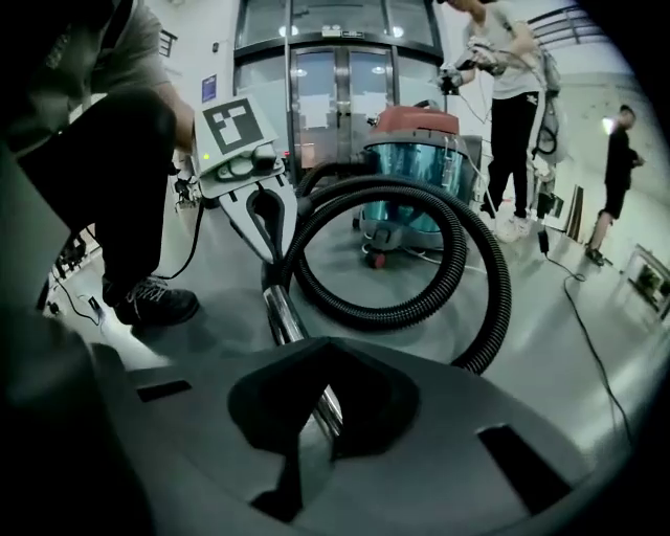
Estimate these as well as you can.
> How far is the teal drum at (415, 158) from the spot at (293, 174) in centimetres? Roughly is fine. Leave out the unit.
253
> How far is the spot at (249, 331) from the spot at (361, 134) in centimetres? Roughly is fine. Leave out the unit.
289
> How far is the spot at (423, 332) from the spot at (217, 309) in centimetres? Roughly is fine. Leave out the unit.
45
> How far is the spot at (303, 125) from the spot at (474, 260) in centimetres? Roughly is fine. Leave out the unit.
282
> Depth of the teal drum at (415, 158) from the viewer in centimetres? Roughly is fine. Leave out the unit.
32
